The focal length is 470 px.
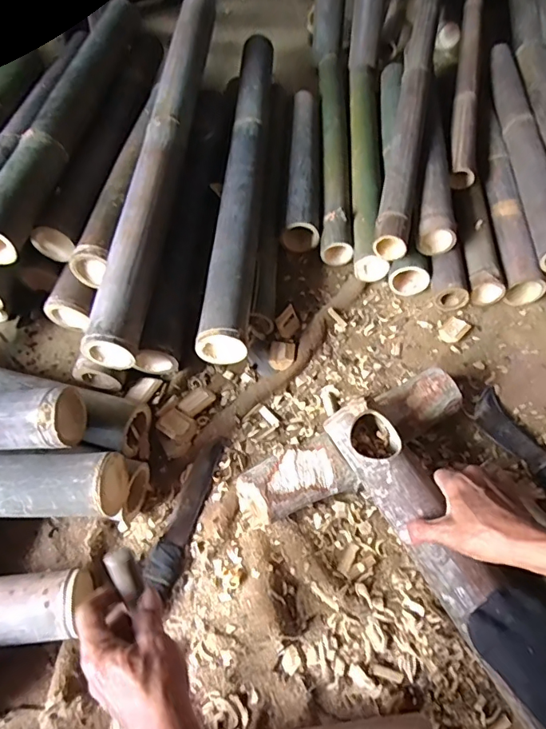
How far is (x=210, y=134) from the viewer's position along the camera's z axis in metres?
0.90

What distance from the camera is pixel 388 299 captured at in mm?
834

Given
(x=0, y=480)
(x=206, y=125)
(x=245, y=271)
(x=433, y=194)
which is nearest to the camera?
(x=0, y=480)

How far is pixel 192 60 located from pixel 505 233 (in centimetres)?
66.4

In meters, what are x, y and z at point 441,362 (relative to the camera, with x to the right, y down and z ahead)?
(0.273, -0.003, 0.766)

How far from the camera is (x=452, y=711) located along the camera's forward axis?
1.719ft

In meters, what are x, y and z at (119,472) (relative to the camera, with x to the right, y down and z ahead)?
(-0.184, 0.129, 0.565)

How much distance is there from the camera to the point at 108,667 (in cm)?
38.6

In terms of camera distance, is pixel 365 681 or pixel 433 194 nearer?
pixel 365 681

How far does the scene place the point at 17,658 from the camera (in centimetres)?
54.8

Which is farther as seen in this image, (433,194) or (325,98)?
(325,98)

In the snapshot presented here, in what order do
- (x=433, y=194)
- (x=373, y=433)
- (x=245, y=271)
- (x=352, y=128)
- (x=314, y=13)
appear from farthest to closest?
(x=314, y=13)
(x=352, y=128)
(x=433, y=194)
(x=245, y=271)
(x=373, y=433)

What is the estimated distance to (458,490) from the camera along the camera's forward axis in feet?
1.64

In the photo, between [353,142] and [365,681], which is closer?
[365,681]

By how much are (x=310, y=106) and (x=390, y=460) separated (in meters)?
0.81

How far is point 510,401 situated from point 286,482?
38.2 cm

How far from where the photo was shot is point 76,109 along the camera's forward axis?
828mm

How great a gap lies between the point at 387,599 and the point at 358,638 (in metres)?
0.06

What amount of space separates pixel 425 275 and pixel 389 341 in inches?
5.06

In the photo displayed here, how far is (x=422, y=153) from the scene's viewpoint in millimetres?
829

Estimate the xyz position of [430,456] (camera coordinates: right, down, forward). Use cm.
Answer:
(22.6, 13.1, 67.7)

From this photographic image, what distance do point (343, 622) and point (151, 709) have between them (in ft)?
0.92

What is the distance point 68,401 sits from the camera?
1.868ft
